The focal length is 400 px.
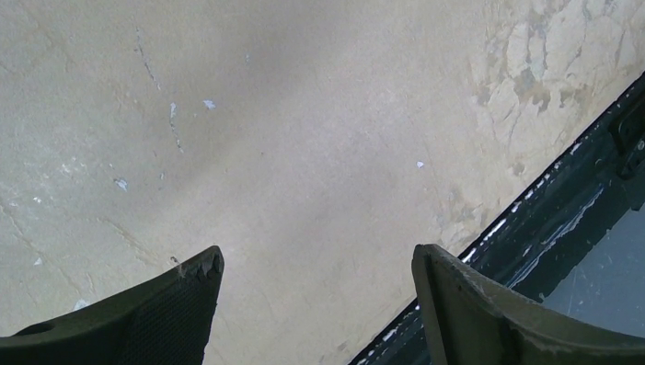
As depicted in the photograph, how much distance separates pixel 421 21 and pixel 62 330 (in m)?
0.286

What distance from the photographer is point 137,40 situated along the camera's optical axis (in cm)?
23.2

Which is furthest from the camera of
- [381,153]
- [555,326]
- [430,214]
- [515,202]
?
[515,202]

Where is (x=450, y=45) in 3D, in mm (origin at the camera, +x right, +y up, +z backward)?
(99, 106, -301)

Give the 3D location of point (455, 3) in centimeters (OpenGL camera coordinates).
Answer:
(10.2, 13.6, -29.5)

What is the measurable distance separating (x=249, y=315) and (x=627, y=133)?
396 mm

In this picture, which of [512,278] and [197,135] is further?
[512,278]

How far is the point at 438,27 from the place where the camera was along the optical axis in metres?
0.294

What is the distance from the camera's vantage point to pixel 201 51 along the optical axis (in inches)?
9.62

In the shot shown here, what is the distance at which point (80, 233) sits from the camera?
243 mm

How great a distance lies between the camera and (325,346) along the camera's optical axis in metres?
0.319

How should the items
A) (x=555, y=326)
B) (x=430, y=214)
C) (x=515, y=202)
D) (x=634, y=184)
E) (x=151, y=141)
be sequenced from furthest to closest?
(x=634, y=184), (x=515, y=202), (x=430, y=214), (x=151, y=141), (x=555, y=326)

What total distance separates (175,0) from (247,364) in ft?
0.828

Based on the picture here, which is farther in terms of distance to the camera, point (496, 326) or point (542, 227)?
point (542, 227)

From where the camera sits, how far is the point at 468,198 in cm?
33.8

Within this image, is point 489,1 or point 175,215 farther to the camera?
point 489,1

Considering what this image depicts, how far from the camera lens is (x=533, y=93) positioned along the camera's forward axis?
13.34 inches

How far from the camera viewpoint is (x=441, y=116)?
311 mm

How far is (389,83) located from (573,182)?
228 mm

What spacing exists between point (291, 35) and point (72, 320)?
218mm

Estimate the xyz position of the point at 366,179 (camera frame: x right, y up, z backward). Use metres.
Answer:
(0.034, 0.002, -0.301)

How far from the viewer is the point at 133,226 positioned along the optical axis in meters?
0.252

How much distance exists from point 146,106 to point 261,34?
8.3 cm
